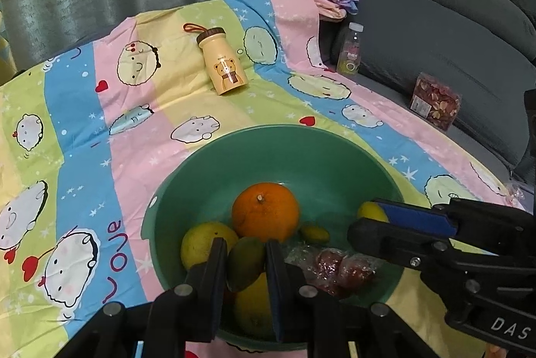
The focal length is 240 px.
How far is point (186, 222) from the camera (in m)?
0.214
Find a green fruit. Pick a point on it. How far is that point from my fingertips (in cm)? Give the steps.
Where the fingertips would meet: at (248, 248), depth ≈ 13.1 cm
Green fruit: at (246, 268), depth ≈ 10.7 cm
Forward = object depth − fingertip depth = 10.7 − 13.1 = -2.4 cm
Right of the fingertips ≈ -0.1 cm
Down from the fingertips ≈ 0.4 cm
Straight-line distance = √(forward² + right² + down²) = √((-2.4)² + (-0.1)² + 0.4²) = 2.4 cm
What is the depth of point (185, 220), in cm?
21.3
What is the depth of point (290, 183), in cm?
26.6
